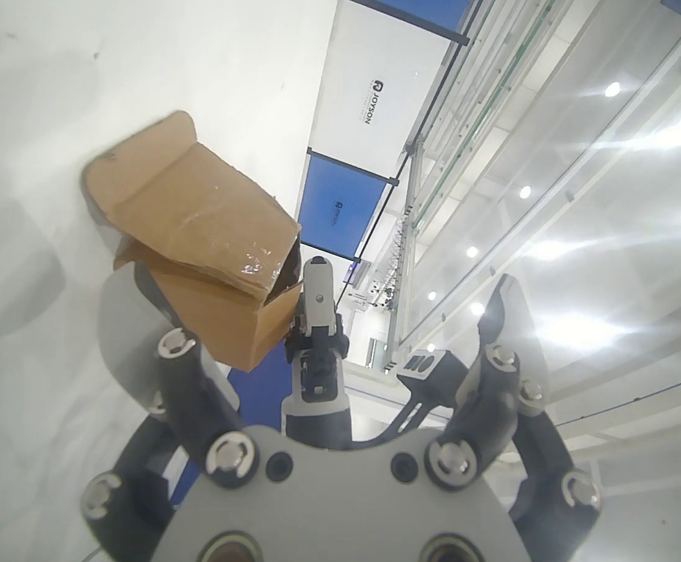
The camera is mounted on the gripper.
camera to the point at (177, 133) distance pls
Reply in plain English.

Around 15 cm.

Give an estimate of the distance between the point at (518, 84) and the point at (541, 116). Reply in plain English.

65 cm or so.

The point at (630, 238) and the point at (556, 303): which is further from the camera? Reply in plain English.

the point at (556, 303)

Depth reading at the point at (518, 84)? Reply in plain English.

Around 417 cm.

